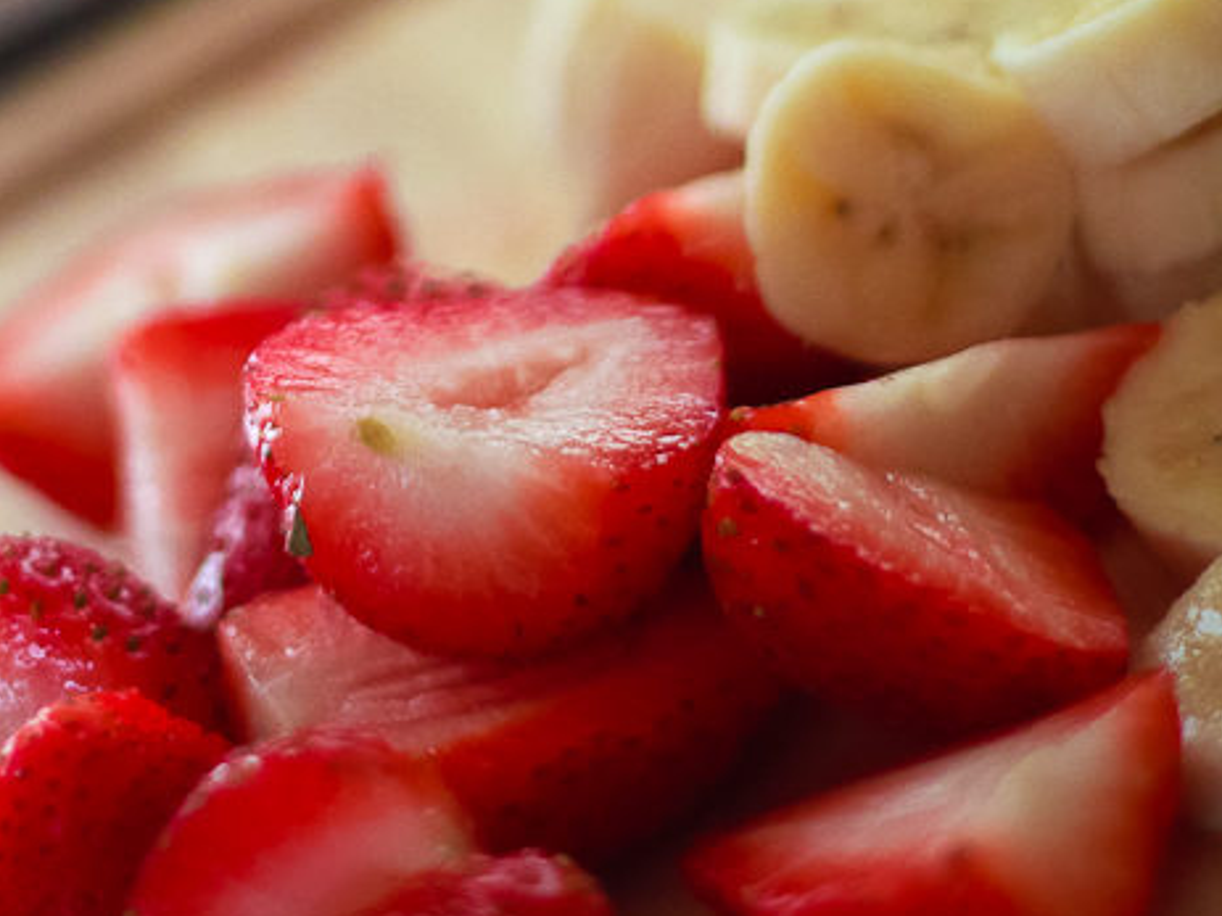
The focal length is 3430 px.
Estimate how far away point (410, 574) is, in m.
0.238
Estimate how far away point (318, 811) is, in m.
0.224
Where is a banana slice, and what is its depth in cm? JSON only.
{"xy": [1194, 17], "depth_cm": 24.3}
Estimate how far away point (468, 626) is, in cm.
23.8
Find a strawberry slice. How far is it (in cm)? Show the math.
Position in the image: (521, 716)
Opposite edges: (228, 671), (742, 743)
Span in the image = √((742 − 228)² + (743 − 671)²) = 519 px
Real span ≈ 3.6 cm
Distance = focal length × real span / span in the image = 3430 × 3.6 / 519 = 23.8 cm
